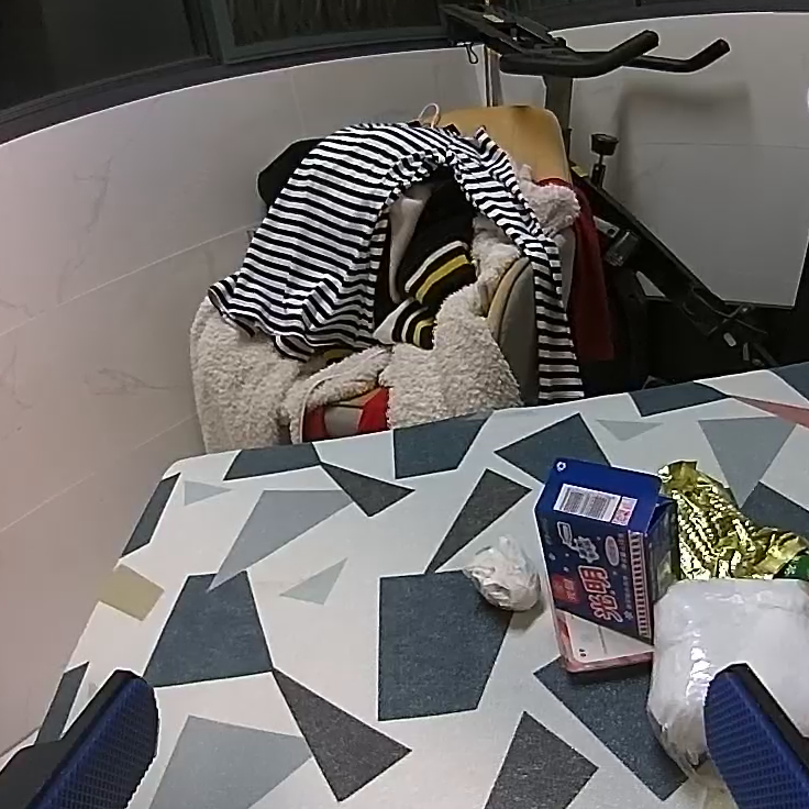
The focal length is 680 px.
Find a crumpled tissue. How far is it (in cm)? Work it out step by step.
Position in the image: (505, 575)
Endpoints: (484, 549), (531, 609)
Size in pixels = √((531 - 484)² + (609 - 549)²) = 76 px
True size ≈ 5.4 cm
Depth = focal length × true size / size in pixels = 680 × 5.4 / 76 = 48.3 cm
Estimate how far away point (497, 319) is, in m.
0.850
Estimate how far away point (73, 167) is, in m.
0.940
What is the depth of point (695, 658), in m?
0.328
